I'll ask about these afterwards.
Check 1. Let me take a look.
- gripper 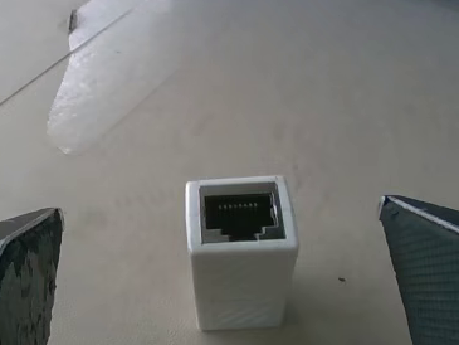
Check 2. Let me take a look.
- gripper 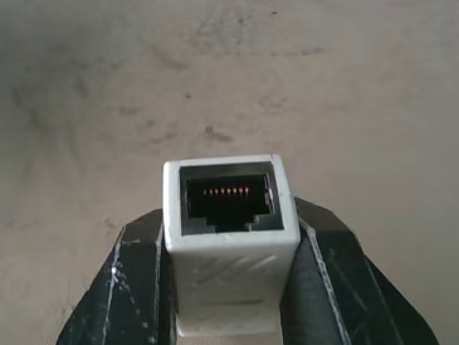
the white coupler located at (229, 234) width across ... 0.021 m
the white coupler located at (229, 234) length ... 0.032 m
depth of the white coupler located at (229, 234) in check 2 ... 0.081 m
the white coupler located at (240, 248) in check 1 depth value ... 0.097 m
